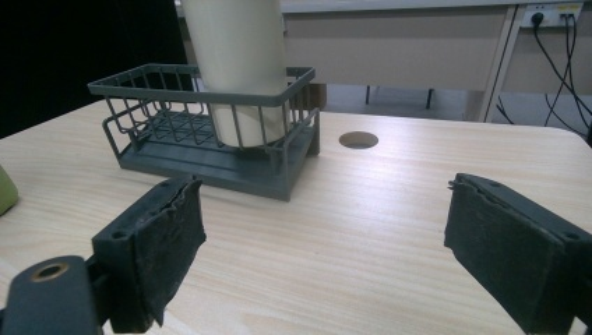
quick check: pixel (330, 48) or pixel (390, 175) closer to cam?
Pixel (390, 175)
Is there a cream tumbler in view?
Yes
